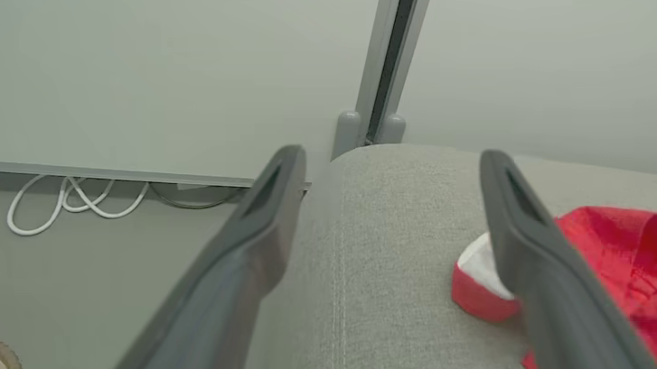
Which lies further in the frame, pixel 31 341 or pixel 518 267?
pixel 31 341

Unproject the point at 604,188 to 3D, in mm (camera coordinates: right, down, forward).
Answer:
(303, 6, 453)

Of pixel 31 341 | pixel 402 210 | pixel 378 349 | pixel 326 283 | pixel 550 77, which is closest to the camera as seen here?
pixel 378 349

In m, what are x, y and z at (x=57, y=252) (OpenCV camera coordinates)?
(-0.412, 0.101, 0.748)

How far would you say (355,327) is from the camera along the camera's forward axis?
307 mm

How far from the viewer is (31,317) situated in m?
0.661

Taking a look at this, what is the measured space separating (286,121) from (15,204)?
0.469m

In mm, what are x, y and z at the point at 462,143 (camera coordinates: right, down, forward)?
(245, -74, 792)

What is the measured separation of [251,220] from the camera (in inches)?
3.41

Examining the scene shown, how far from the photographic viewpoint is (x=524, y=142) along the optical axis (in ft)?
2.607

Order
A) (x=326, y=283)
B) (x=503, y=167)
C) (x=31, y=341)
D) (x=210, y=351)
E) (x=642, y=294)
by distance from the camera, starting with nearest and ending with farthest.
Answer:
(x=210, y=351) → (x=503, y=167) → (x=642, y=294) → (x=326, y=283) → (x=31, y=341)

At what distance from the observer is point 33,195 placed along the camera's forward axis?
2.713 ft

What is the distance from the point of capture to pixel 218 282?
76mm

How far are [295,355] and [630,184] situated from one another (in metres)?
0.418

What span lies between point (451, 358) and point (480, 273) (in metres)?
0.055

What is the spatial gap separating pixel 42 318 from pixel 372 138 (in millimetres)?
540

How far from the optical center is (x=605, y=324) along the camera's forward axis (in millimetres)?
60

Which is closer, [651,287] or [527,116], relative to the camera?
[651,287]

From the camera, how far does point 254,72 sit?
68.0 centimetres

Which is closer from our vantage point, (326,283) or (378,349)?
(378,349)

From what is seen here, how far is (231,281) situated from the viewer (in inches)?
3.04

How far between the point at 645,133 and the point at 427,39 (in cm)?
50.4

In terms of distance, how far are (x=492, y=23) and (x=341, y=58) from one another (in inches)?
9.50
